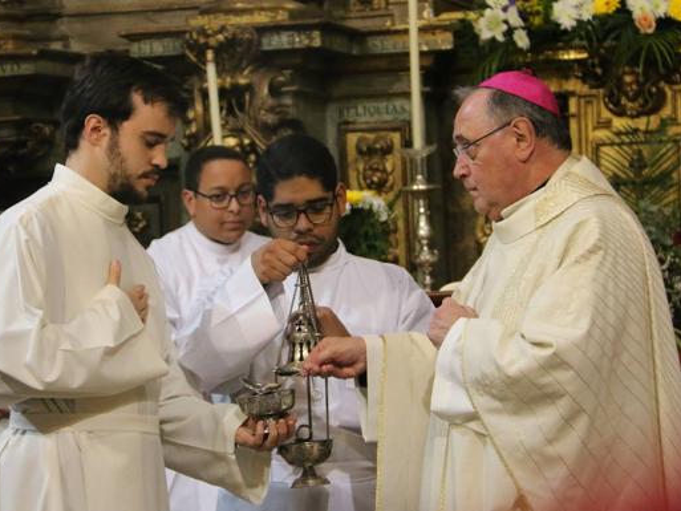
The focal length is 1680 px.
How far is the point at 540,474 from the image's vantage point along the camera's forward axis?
4459mm

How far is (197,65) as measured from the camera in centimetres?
718

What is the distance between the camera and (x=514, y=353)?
440 centimetres

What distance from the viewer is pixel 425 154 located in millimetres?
6126

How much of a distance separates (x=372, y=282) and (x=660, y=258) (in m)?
1.39

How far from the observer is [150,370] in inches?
178

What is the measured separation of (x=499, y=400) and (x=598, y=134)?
2892 mm

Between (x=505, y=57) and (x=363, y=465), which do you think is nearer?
(x=363, y=465)

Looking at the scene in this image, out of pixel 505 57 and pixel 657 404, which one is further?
pixel 505 57

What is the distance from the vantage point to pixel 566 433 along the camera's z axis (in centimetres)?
441

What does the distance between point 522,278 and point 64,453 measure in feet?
4.45

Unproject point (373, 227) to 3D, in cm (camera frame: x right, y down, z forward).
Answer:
(13, -11, 666)

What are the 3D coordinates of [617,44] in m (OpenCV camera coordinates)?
(1.16, -0.88, 7.04)

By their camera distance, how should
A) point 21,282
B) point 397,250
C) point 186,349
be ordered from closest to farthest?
point 21,282 → point 186,349 → point 397,250

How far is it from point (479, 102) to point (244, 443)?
1221 mm

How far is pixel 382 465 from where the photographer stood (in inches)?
199

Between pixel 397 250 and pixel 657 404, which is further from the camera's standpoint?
pixel 397 250

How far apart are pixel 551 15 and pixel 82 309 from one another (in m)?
3.12

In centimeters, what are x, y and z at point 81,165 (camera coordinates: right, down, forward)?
(-74, -26, 479)

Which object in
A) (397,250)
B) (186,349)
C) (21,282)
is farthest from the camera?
(397,250)

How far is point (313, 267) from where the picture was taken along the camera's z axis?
5.68 m

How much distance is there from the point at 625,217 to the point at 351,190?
2.51 meters

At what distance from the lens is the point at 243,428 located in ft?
16.5
